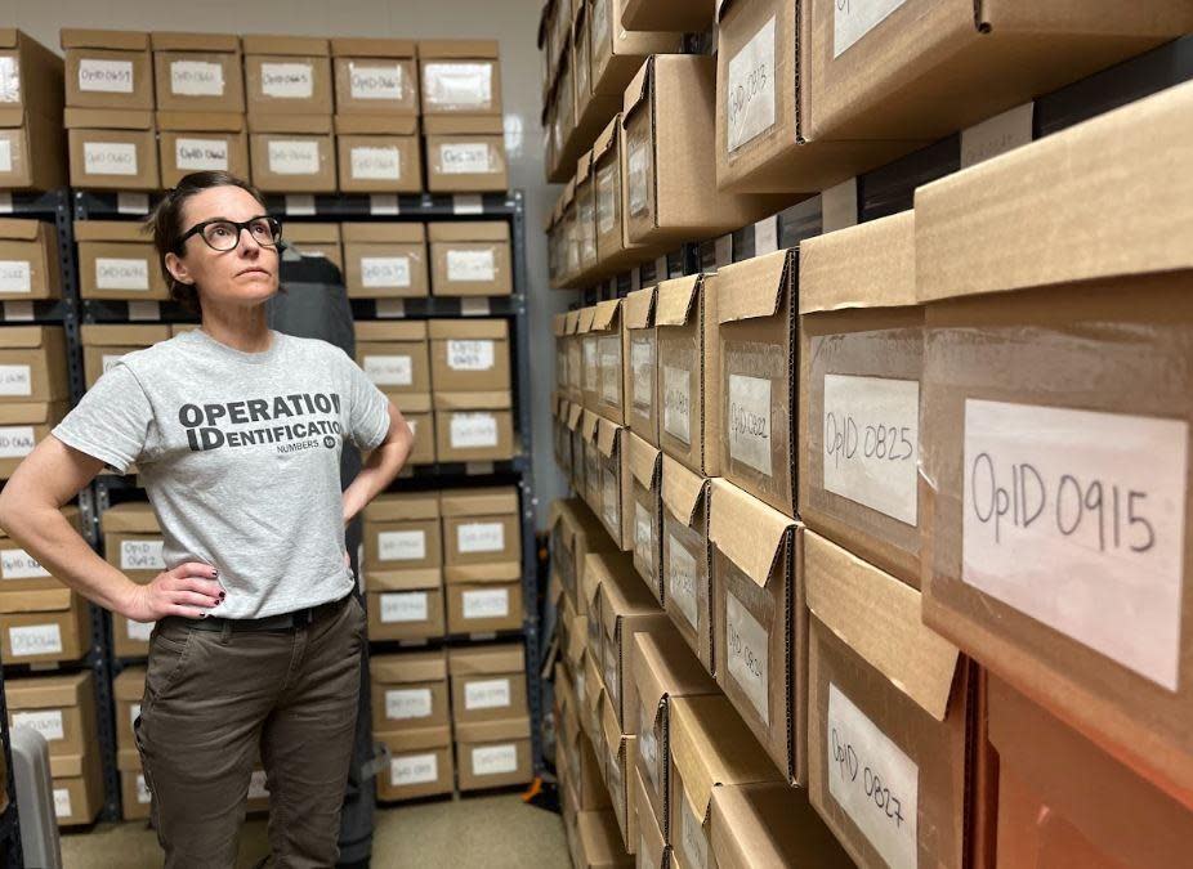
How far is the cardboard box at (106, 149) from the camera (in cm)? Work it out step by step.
Opposite edges: (68, 149), (157, 149)
Real size ≈ 24.4 cm
Size in the image = 157 − 68 = 89 px
Focal length ≈ 810 px
Depth = focal length × real size ÷ size in the image = 810 × 24.4 ÷ 89 = 222.1 cm
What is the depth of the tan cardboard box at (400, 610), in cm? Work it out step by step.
Opposite edges: (366, 604), (444, 604)
Real size ≈ 23.4 cm
Size in the image = 444 − 366 = 78 px
Depth = focal length × real size ÷ size in the image = 810 × 23.4 ÷ 78 = 243.0 cm
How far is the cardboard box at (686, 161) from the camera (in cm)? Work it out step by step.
Opposite edges: (690, 53), (690, 240)
Real size ≈ 23.4 cm
Size in the image = 240 − 53 = 187 px
Depth = focal length × real size ÷ size in the image = 810 × 23.4 ÷ 187 = 101.4 cm
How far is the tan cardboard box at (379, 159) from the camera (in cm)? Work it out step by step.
Opposite edges: (337, 154), (421, 154)
Real size ≈ 24.3 cm
Size in the image = 421 − 337 = 84 px
Depth = focal length × real size ÷ size in the image = 810 × 24.3 ÷ 84 = 234.3 cm
